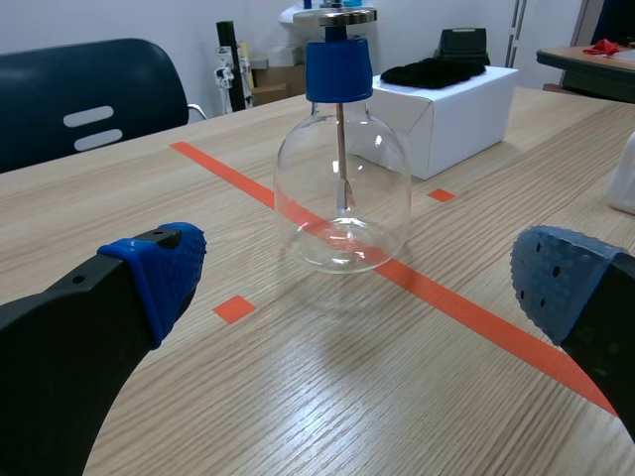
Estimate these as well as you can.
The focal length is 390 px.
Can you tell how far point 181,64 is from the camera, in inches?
68.8 inches.
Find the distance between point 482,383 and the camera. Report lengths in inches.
7.5 inches.
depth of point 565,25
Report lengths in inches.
84.3 inches.
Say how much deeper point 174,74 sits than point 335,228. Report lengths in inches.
25.4 inches.
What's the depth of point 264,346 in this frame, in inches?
8.5 inches.
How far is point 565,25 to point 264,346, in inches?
106.1 inches.
